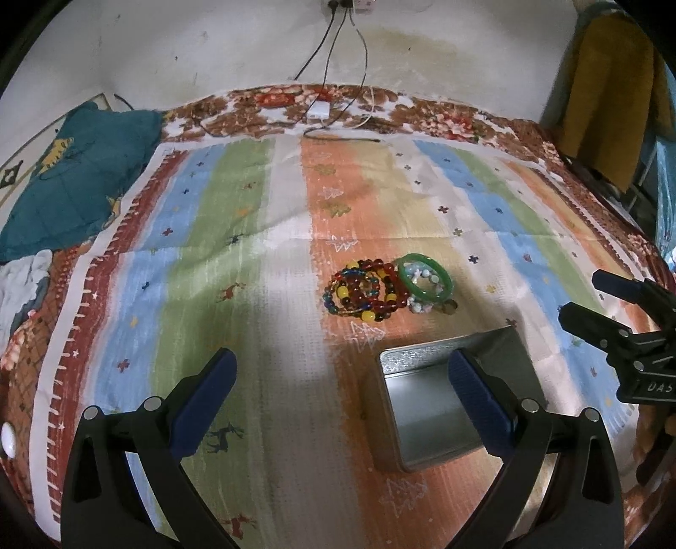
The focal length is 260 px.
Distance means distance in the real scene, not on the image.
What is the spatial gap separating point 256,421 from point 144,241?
333mm

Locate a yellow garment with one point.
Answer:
(609, 85)

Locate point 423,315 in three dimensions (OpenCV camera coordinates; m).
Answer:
(0.092, 0.041, 0.286)

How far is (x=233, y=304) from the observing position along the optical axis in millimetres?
269

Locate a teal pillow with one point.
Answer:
(72, 186)

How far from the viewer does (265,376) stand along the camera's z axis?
8.63 inches

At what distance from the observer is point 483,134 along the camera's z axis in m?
0.779

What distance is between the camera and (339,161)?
503mm

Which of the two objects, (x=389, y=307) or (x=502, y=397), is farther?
(x=389, y=307)

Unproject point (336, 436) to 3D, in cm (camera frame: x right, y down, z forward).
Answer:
(-0.5, 13.4, 19.3)

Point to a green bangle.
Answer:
(426, 279)

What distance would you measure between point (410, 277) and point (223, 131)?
2.154 feet

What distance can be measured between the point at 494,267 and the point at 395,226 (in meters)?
0.167

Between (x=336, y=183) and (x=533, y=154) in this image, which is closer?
(x=336, y=183)

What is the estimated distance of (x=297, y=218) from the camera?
1.180 feet

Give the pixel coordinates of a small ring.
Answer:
(450, 307)

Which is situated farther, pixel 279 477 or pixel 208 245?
pixel 208 245

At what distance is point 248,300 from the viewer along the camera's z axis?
0.900ft

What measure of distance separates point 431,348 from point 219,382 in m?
0.161

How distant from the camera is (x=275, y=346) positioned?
0.242 m

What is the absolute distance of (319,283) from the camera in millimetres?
301
